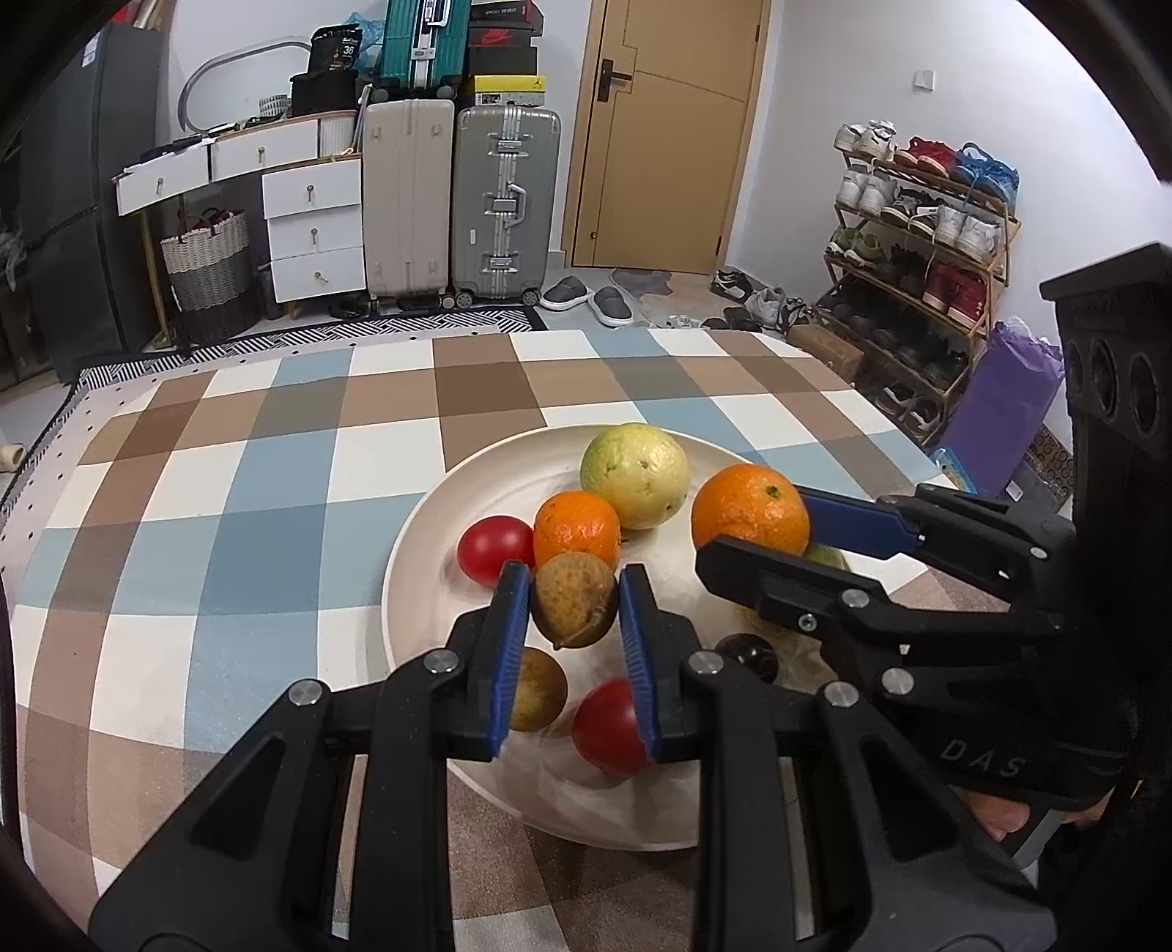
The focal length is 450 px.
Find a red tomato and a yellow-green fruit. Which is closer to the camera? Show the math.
Red tomato: pixel (604, 731), depth ≈ 12.7 cm
Yellow-green fruit: pixel (632, 464), depth ≈ 20.2 cm
Comparison: 12.7 < 20.2
Closer: red tomato
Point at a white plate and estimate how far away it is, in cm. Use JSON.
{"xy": [539, 778], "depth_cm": 13.2}
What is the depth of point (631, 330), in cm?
44.2
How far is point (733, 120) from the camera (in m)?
2.321
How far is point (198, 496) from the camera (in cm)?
21.3
